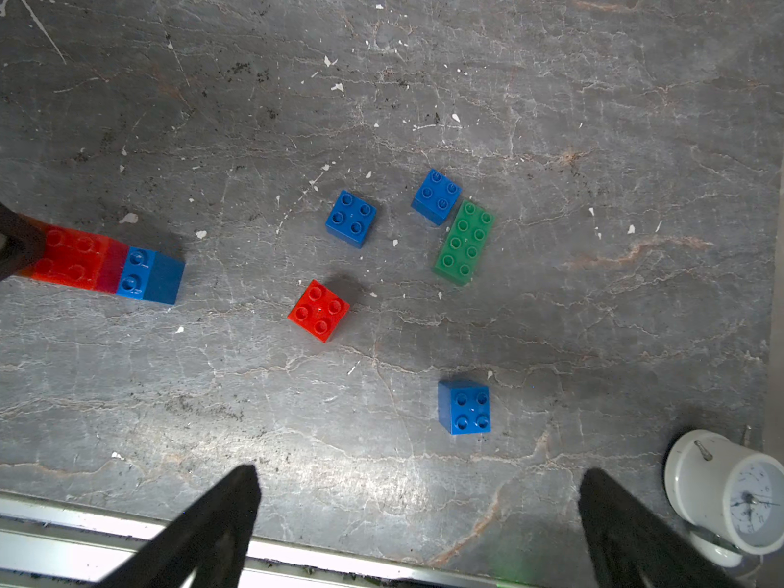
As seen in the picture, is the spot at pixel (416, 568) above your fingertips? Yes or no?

No

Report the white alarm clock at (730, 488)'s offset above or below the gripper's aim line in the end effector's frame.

Down: 162 mm

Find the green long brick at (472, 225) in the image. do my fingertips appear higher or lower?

Lower

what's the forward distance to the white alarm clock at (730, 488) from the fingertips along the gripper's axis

About 112 mm

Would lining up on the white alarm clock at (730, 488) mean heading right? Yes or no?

Yes

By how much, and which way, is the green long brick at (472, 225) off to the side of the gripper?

Right: 39 mm

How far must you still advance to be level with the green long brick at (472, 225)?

About 219 mm

